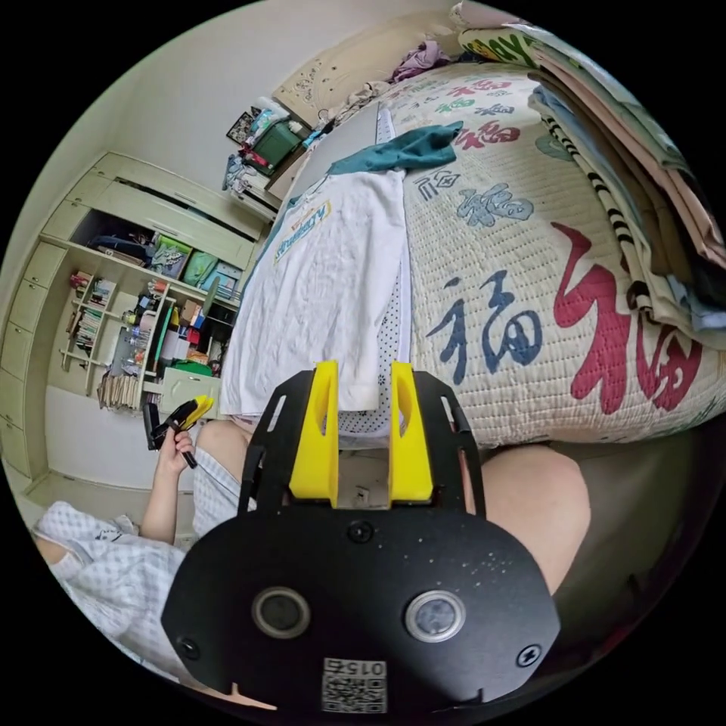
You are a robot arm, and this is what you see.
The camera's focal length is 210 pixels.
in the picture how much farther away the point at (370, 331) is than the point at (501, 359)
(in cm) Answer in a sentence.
The point at (370, 331) sits 7 cm further back.
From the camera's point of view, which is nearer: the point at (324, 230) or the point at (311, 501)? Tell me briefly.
The point at (311, 501), by the look of it.
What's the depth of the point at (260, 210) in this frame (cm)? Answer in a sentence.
The depth is 173 cm.
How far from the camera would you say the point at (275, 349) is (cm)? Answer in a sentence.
It's about 36 cm away.
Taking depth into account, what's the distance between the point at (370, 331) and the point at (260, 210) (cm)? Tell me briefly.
roughly 246 cm
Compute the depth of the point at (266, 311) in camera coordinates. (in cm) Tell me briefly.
44 cm, roughly.
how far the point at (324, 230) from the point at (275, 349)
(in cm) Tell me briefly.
Just about 25 cm.
